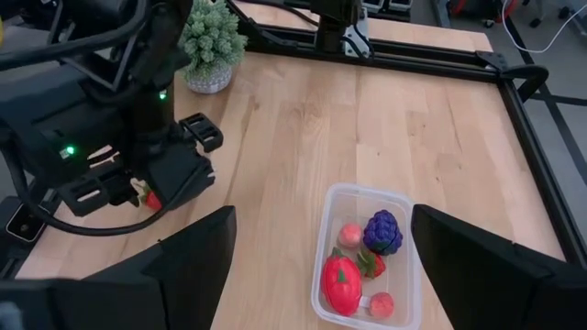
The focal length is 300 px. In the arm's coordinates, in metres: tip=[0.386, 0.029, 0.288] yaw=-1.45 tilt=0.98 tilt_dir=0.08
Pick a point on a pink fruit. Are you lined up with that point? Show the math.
Pink fruit: pixel (382, 301)
Where the gripper would land if lowered vertically: (291, 328)
Error right in the picture ≈ 0.107 m
Error up in the picture ≈ 0.026 m
Picture right, in the arm's axes = (cos(yaw), sin(yaw)) = (cos(-1.45), sin(-1.45)) = (0.121, -0.993)
Picture up, in the arm's axes = (-sin(yaw), cos(yaw)) = (0.993, 0.121)
Move = error right × picture right + error up × picture up = 0.107 × (0.121, -0.993) + 0.026 × (0.993, 0.121) = (0.039, -0.103) m
Goal = tip + move = (0.386, 0.029) + (0.039, -0.103) = (0.425, -0.074) m
Length of the move = √(0.039² + (-0.103)²) = 0.110 m
Lined up (within 0.02 m)? 0.110 ≥ 0.02, so no
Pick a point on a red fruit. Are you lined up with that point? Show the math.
Red fruit: pixel (341, 275)
Where the gripper would land if lowered vertically: (291, 328)
Error right in the picture ≈ 0.055 m
Error up in the picture ≈ 0.048 m
Picture right, in the arm's axes = (cos(yaw), sin(yaw)) = (cos(-1.45), sin(-1.45)) = (0.121, -0.993)
Picture up, in the arm's axes = (-sin(yaw), cos(yaw)) = (0.993, 0.121)
Move = error right × picture right + error up × picture up = 0.055 × (0.121, -0.993) + 0.048 × (0.993, 0.121) = (0.054, -0.049) m
Goal = tip + move = (0.386, 0.029) + (0.054, -0.049) = (0.440, -0.020) m
Length of the move = √(0.054² + (-0.049)²) = 0.073 m
Lined up (within 0.02 m)? 0.073 ≥ 0.02, so no
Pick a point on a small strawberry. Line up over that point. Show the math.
Small strawberry: pixel (370, 260)
Where the gripper would land if lowered vertically: (291, 328)
Error right in the picture ≈ 0.095 m
Error up in the picture ≈ 0.070 m
Picture right, in the arm's axes = (cos(yaw), sin(yaw)) = (cos(-1.45), sin(-1.45)) = (0.121, -0.993)
Picture up, in the arm's axes = (-sin(yaw), cos(yaw)) = (0.993, 0.121)
Move = error right × picture right + error up × picture up = 0.095 × (0.121, -0.993) + 0.070 × (0.993, 0.121) = (0.081, -0.086) m
Goal = tip + move = (0.386, 0.029) + (0.081, -0.086) = (0.467, -0.057) m
Length of the move = √(0.081² + (-0.086)²) = 0.118 m
Already lined up (within 0.02 m)? 0.118 ≥ 0.02, so no
